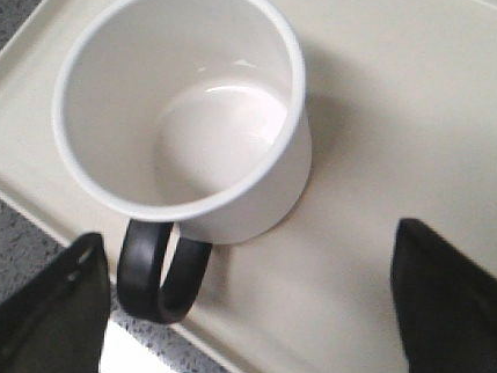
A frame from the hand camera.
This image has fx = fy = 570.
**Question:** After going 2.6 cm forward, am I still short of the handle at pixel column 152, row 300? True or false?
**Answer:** true

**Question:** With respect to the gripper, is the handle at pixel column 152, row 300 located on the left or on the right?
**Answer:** left

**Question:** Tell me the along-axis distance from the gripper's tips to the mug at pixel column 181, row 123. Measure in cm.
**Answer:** 17.8 cm

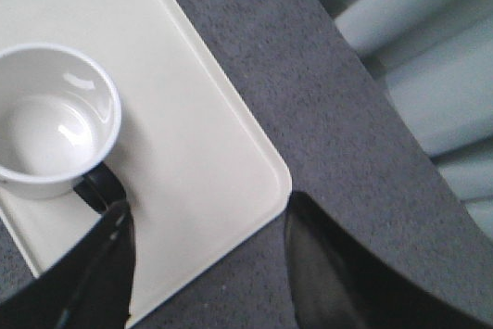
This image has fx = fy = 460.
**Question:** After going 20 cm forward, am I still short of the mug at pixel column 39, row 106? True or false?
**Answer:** true

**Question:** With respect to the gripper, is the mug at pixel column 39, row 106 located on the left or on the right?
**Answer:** left

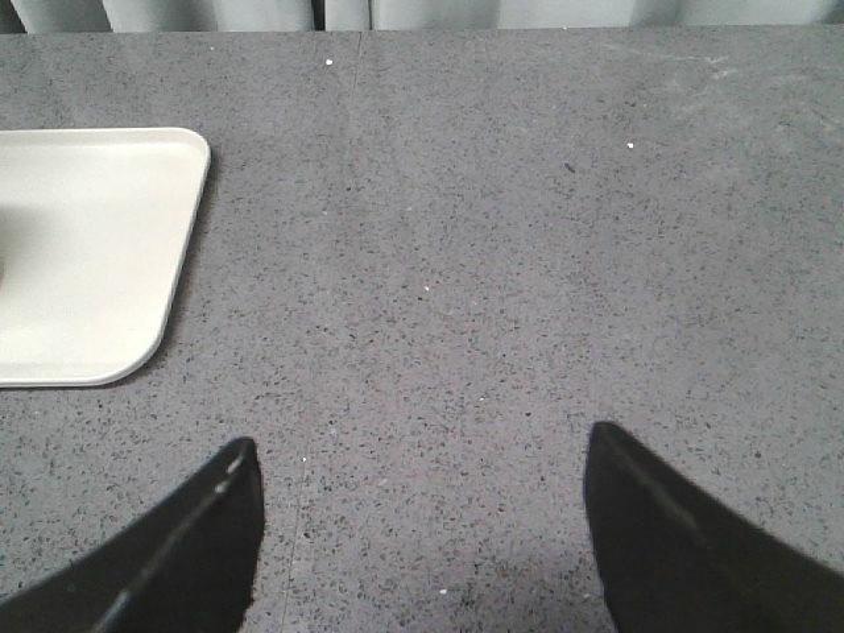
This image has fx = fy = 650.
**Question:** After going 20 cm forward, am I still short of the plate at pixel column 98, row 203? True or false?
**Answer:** true

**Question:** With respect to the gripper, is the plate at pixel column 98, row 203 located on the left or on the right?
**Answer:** left

